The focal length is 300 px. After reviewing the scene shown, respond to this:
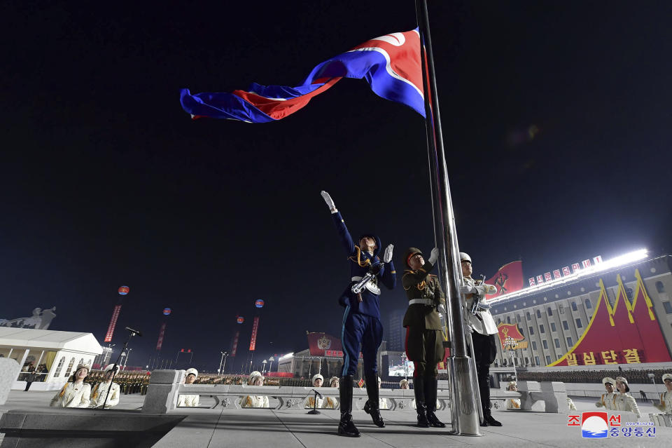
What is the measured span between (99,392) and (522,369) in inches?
2227

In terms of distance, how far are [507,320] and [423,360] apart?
60231 millimetres

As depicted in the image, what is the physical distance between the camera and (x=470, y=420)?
9.91 ft

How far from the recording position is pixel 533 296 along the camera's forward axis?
5066cm

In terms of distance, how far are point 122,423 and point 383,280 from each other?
450cm

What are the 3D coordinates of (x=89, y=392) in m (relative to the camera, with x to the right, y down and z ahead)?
(-6.05, 4.14, 7.42)

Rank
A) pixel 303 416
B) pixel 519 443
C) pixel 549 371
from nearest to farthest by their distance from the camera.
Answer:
pixel 519 443
pixel 303 416
pixel 549 371

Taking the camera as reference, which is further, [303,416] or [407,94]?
[407,94]

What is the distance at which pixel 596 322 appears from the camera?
3994cm

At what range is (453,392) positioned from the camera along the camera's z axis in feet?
10.6

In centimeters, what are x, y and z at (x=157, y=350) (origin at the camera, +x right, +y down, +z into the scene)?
(-4715, 3322, 7975)

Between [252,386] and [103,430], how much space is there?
15.5ft

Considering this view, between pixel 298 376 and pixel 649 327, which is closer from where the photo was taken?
pixel 649 327

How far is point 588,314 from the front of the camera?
1655 inches

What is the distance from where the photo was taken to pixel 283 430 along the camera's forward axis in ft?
11.2

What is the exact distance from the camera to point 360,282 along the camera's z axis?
449 cm

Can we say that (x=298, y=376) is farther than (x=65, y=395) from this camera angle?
Yes

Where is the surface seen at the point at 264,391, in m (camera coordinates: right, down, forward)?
(-2.01, 4.73, 8.55)

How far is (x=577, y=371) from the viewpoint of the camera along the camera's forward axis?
1577 inches

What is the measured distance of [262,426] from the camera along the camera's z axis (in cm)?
378

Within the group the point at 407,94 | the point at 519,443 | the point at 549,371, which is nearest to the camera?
the point at 519,443

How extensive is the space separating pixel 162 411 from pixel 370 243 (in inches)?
186

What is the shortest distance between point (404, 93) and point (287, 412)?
791cm
